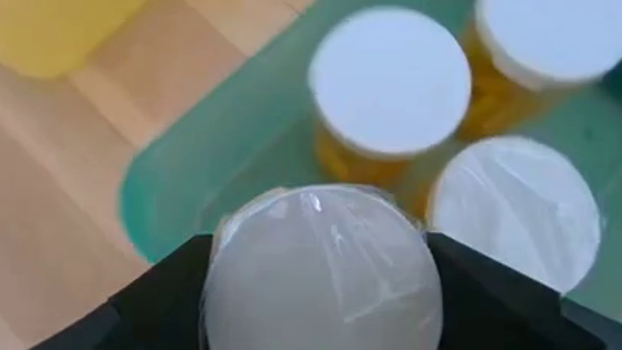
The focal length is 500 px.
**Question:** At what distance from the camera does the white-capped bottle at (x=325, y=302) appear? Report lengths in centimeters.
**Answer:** The white-capped bottle at (x=325, y=302) sits about 9.4 centimeters away.

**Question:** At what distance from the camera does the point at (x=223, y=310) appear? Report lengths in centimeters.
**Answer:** The point at (x=223, y=310) sits about 9.2 centimeters away.

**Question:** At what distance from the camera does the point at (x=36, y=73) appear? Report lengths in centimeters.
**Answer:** The point at (x=36, y=73) sits about 20.4 centimeters away.

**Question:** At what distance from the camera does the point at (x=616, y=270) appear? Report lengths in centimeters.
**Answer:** The point at (x=616, y=270) sits about 20.3 centimeters away.

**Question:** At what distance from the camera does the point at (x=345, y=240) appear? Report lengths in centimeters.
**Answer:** The point at (x=345, y=240) sits about 9.6 centimeters away.

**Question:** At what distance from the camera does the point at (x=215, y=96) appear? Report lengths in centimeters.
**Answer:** The point at (x=215, y=96) sits about 21.1 centimeters away.

